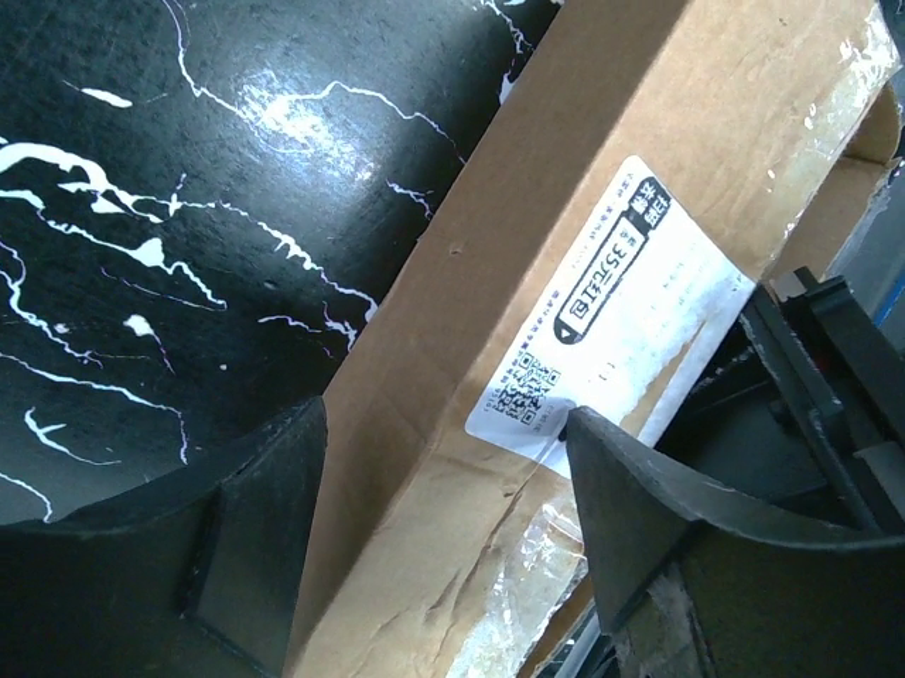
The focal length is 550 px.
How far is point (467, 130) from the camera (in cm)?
18.2
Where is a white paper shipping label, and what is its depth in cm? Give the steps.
Pixel: (642, 288)
Edge pixels: (542, 462), (692, 219)
Span in the image = √((692 − 542)² + (462 − 219)²) = 286 px
Physical span ≈ 7.2 cm
Depth = focal length × physical span / span in the image = 550 × 7.2 / 286 = 13.8 cm
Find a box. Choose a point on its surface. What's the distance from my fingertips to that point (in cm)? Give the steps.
Where the fingertips would meet: at (447, 415), depth ≈ 14.9 cm
Box: at (717, 109), depth ≈ 13.2 cm
Forward = object depth − fingertip depth = 13.2 − 14.9 = -1.7 cm
Right of the fingertips ≈ 6.6 cm
Down from the fingertips ≈ -7.6 cm
Total distance = √(forward² + right² + down²) = √((-1.7)² + 6.6² + (-7.6)²) = 10.2 cm
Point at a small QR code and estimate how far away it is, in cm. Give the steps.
Pixel: (529, 380)
Edge pixels: (508, 416), (540, 361)
Span in the image = √((540 − 508)² + (416 − 361)²) = 64 px
Physical span ≈ 1.5 cm
Depth = focal length × physical span / span in the image = 550 × 1.5 / 64 = 12.9 cm
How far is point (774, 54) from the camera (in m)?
0.136
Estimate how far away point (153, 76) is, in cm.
14.0
